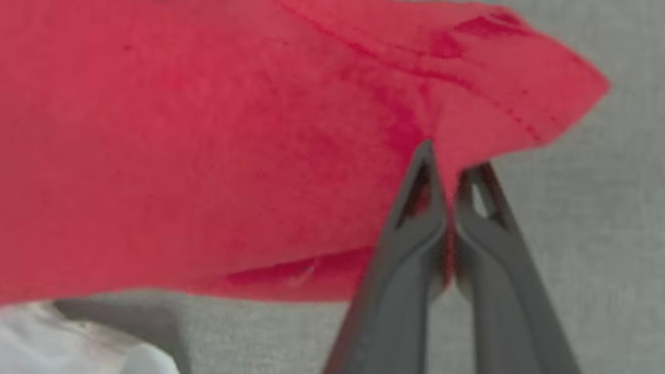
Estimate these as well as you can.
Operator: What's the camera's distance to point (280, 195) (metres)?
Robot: 0.197
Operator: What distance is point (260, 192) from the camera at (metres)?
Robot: 0.199
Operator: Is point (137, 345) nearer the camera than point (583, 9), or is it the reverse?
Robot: point (583, 9)
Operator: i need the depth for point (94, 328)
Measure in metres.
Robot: 0.211
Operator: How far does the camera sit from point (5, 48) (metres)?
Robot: 0.194
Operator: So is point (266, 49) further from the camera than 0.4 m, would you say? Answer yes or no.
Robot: no
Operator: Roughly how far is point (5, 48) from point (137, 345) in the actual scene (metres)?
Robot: 0.117
